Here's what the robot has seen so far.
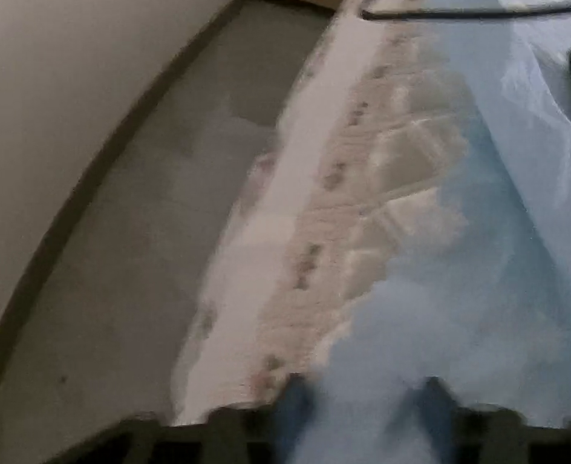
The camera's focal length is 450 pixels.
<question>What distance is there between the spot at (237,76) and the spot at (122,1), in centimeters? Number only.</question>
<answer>47.9</answer>
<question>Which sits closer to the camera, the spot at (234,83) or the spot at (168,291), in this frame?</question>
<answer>spot at (168,291)</answer>
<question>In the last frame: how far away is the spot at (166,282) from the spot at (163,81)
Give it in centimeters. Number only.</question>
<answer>55.0</answer>
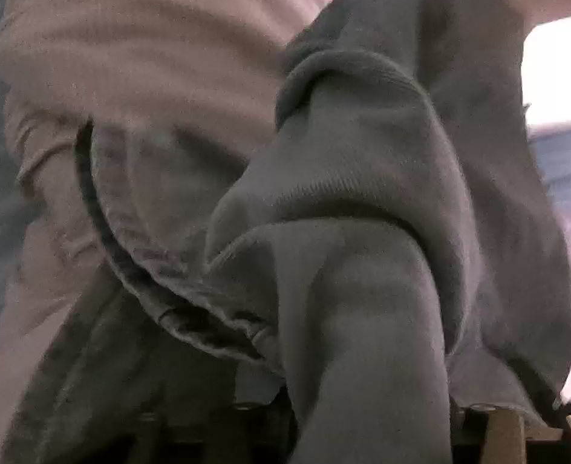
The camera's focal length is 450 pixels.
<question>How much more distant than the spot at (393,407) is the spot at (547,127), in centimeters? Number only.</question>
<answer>154.4</answer>
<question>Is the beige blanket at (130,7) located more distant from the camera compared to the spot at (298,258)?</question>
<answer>yep</answer>
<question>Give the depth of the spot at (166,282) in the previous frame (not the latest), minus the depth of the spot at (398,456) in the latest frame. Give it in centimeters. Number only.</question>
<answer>72.4</answer>
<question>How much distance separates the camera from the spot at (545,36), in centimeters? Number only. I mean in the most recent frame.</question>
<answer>128.1</answer>
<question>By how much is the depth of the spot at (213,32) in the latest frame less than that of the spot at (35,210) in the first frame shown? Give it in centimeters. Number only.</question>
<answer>48.9</answer>
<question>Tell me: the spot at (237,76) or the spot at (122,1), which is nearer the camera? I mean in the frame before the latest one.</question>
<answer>spot at (122,1)</answer>
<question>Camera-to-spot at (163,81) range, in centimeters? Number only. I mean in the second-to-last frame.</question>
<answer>107.2</answer>
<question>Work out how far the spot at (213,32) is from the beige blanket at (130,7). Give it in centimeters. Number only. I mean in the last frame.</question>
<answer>5.4</answer>
